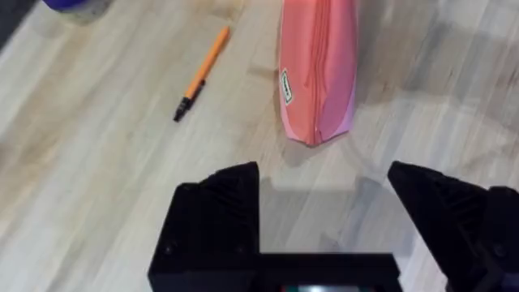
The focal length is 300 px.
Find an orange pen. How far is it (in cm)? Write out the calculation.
Pixel: (203, 73)
Edge pixels: (176, 121), (229, 26)
Size in pixels = √((229 − 176)² + (121 − 26)²) = 109 px
Physical size ≈ 14.6 cm
Depth = focal length × physical size / size in pixels = 300 × 14.6 / 109 = 40.2 cm
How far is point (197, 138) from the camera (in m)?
0.370
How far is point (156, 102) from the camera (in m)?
0.389
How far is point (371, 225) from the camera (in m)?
0.321
